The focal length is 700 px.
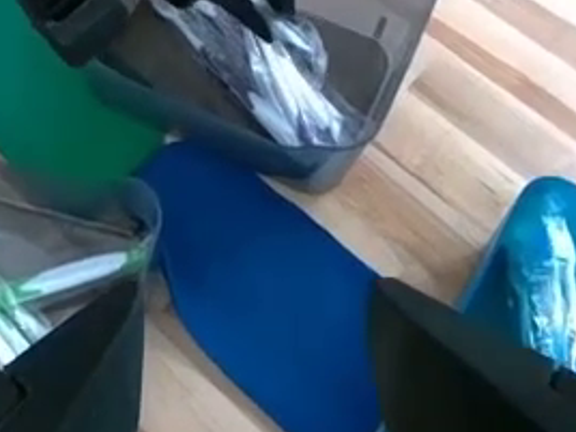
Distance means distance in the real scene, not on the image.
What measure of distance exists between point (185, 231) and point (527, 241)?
0.622 feet

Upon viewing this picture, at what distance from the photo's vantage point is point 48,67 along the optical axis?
452mm

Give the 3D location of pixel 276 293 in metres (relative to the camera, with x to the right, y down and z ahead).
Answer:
(-0.008, 0.045, 0.411)

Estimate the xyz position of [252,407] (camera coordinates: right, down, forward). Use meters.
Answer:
(-0.021, 0.106, 0.392)

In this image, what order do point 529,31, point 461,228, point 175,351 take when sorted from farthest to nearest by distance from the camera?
point 529,31
point 461,228
point 175,351

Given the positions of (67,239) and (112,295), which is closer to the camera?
(112,295)

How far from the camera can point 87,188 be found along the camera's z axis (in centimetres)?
40.0

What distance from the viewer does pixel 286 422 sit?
0.388 metres

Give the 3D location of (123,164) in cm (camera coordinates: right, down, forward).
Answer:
(-10.4, -3.3, 43.2)

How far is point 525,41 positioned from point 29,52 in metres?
0.336

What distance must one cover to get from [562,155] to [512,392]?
41.9 cm

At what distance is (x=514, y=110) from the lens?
469mm

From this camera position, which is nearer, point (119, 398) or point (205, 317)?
point (119, 398)

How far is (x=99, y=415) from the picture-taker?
0.074 m

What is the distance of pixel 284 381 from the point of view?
395mm

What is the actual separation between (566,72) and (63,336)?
0.465 metres

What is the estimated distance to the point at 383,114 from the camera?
37.0cm

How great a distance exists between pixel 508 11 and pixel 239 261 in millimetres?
257

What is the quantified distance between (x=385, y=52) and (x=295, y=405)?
23.5cm

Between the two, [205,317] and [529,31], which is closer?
[205,317]

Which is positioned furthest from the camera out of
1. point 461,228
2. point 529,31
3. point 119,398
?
point 529,31

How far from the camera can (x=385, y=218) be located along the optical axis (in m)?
0.437

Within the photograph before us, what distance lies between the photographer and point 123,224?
41.3 centimetres
